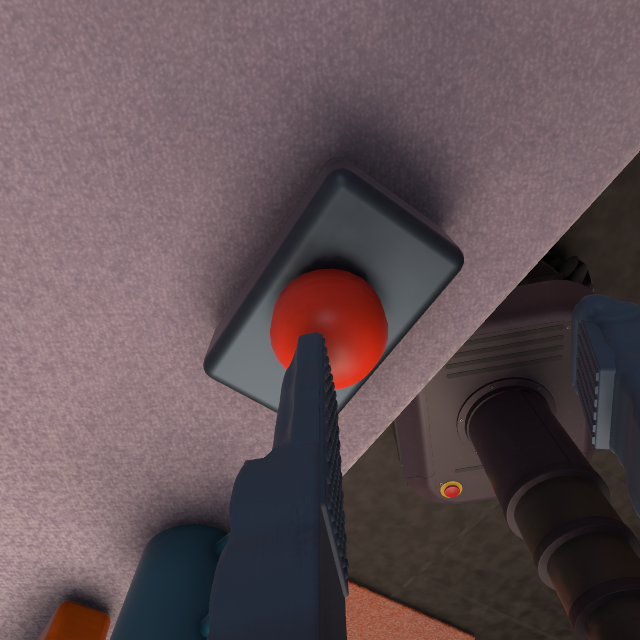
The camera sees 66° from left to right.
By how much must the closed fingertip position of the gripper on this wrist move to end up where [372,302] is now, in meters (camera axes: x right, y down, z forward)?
(0.019, -0.028, 0.017)

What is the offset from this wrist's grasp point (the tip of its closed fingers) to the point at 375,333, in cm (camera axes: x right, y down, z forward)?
(2.0, -1.4, 1.3)

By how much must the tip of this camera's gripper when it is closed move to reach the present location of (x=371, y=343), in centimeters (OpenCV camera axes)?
(1.8, -1.0, 1.2)

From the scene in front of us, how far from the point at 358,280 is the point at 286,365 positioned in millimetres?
52

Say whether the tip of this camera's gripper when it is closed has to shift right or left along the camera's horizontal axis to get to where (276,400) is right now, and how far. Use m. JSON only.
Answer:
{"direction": "left", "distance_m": 0.028}

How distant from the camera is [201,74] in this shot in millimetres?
239

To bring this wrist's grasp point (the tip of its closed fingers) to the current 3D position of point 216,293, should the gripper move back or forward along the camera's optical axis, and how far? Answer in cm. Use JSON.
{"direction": "forward", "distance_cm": 8.7}

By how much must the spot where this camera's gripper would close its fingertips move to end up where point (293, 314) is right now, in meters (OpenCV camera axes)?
(-0.016, -0.022, 0.011)

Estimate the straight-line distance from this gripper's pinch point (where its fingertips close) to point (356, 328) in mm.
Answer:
21

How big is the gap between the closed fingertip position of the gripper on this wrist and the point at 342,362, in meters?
0.012

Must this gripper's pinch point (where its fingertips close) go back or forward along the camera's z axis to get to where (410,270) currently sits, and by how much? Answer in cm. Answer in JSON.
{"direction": "forward", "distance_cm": 3.0}

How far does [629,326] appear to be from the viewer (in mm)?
158

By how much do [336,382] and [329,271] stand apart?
51 millimetres

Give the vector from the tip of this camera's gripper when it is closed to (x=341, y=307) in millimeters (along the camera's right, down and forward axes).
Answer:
(4, -25, 7)

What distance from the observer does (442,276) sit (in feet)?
0.770

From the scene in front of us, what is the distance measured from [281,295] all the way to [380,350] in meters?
0.053

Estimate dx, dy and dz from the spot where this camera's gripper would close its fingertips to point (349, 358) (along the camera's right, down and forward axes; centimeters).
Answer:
(0.8, -0.3, 1.1)

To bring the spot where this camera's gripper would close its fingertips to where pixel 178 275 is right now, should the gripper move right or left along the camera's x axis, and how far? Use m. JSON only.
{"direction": "left", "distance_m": 0.087}

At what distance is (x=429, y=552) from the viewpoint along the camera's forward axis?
4.738 ft

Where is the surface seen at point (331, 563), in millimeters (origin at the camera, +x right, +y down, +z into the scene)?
(3, 58, 116)
